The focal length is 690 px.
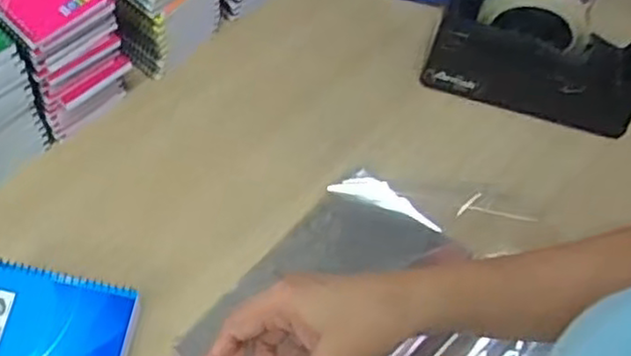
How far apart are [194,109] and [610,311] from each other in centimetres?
51.6

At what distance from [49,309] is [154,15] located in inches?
11.91

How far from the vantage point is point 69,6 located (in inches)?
23.63

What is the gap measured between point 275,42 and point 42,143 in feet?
0.98

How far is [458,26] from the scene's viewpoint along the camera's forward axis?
73.3 cm

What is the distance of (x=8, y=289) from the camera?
55.8 cm

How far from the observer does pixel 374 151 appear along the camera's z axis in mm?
790

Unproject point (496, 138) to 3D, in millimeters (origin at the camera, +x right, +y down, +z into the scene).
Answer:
(191, -46, 802)

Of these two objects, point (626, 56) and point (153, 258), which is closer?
point (153, 258)

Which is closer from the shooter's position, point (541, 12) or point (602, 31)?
point (541, 12)

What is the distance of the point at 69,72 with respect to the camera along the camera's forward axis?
0.64 metres

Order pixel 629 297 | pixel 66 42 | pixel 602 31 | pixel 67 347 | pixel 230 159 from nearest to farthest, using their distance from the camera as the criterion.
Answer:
pixel 629 297
pixel 67 347
pixel 66 42
pixel 230 159
pixel 602 31

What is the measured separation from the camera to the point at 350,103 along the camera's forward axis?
2.651 ft

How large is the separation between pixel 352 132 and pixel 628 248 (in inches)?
14.32

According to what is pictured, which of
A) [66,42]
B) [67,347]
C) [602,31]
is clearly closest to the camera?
[67,347]

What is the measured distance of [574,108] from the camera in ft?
2.60

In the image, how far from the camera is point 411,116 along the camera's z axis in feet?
2.66

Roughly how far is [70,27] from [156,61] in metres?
0.16

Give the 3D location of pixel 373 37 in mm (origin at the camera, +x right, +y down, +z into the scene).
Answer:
(68, -173, 860)

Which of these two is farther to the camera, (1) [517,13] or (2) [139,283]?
(1) [517,13]

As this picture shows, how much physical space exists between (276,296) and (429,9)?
21.48 inches

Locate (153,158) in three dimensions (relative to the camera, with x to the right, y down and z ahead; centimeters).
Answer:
(-17.2, -2.1, 72.0)

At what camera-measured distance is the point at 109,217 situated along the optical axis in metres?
0.68
